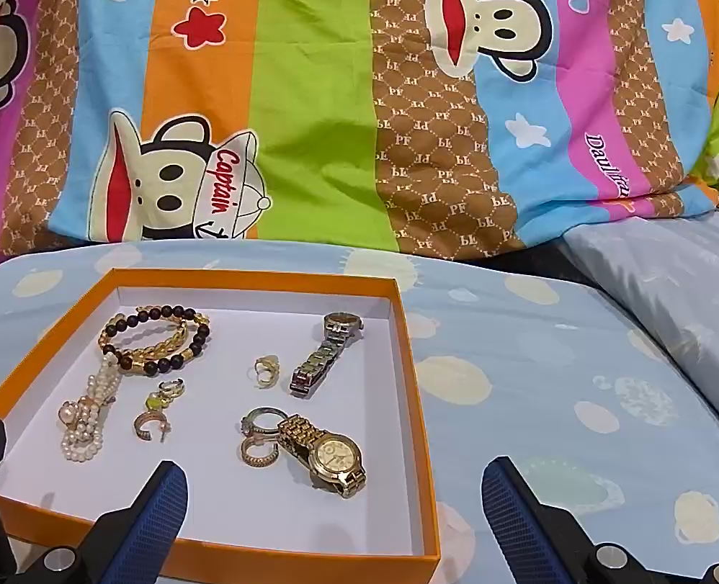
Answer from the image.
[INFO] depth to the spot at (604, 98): 580 mm
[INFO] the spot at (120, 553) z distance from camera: 64 mm
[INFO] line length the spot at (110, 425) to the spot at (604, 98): 744 mm
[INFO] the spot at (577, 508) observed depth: 173 mm
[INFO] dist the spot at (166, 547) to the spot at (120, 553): 23 mm
